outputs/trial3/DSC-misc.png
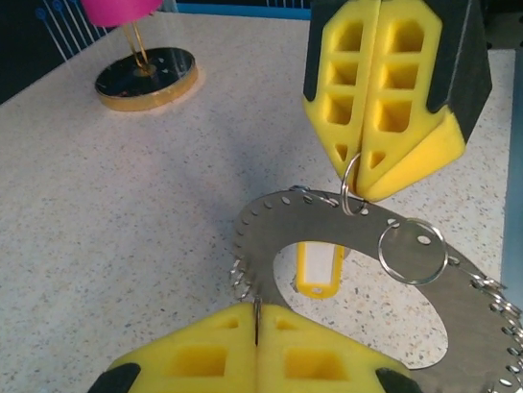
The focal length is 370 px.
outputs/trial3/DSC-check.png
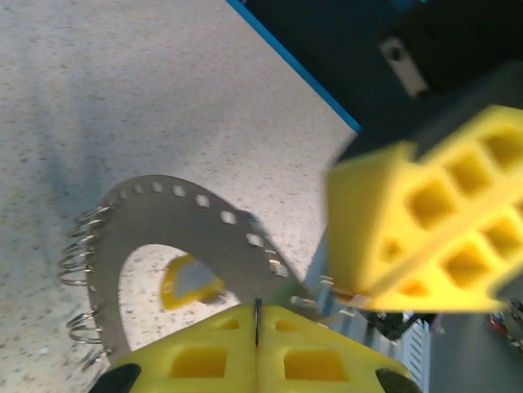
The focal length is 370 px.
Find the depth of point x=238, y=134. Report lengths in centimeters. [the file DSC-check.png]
42.4cm.
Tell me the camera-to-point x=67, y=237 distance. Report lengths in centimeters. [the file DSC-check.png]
23.7cm.
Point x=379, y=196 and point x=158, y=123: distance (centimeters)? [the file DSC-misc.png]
41.3cm.
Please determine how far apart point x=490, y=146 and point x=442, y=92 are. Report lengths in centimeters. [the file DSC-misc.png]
33.6cm.
